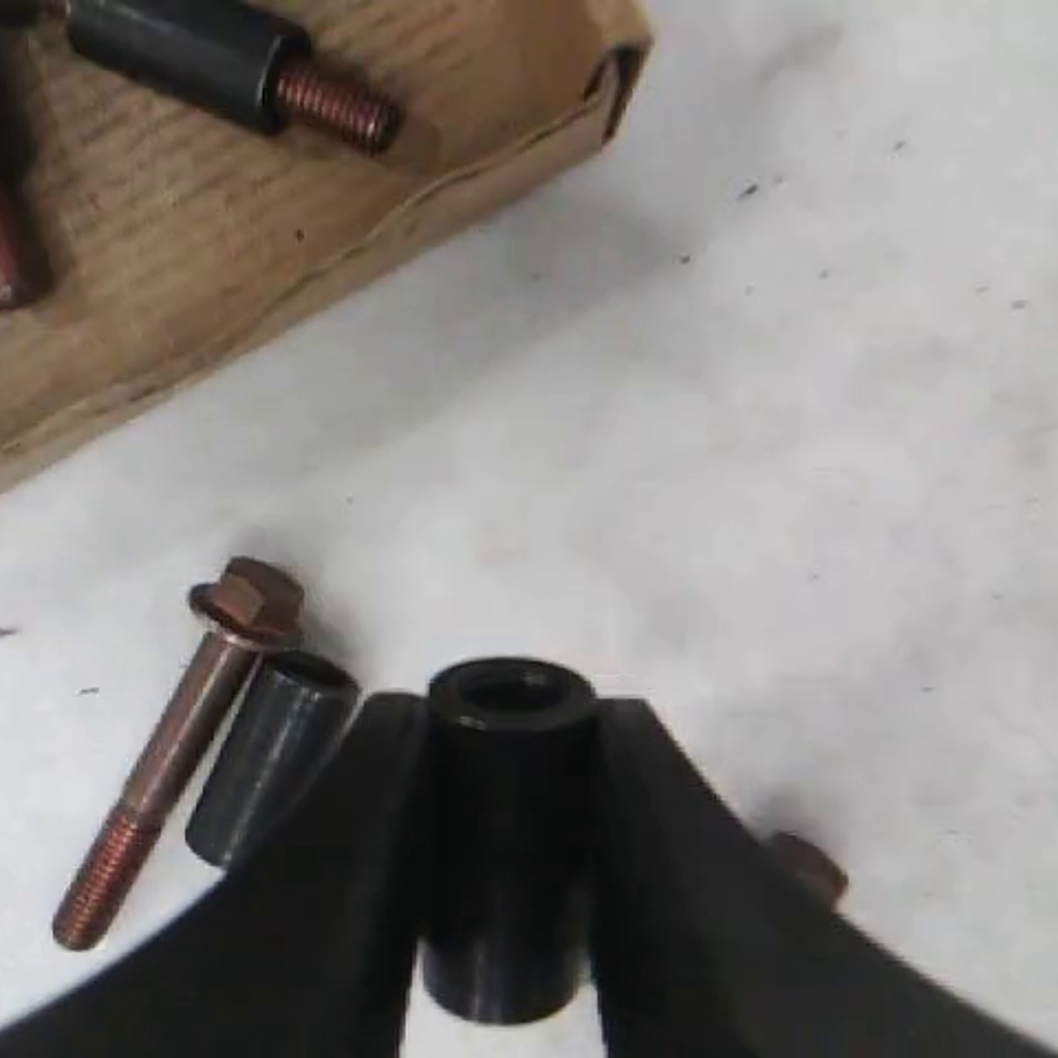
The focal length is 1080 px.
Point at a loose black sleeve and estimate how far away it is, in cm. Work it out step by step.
Pixel: (265, 761)
Edges: (217, 867), (321, 660)
Apparent span = sqrt((321 - 217)^2 + (867 - 660)^2) = 232 px
True span: about 3.7 cm
Distance from the camera = focal length * true span / apparent span = 1080 * 3.7 / 232 = 17.2 cm
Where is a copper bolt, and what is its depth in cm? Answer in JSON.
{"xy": [170, 761], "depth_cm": 18.1}
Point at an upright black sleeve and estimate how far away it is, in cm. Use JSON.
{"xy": [508, 862], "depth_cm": 10.6}
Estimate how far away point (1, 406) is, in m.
0.189
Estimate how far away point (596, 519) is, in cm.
18.6
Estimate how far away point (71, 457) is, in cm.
19.0
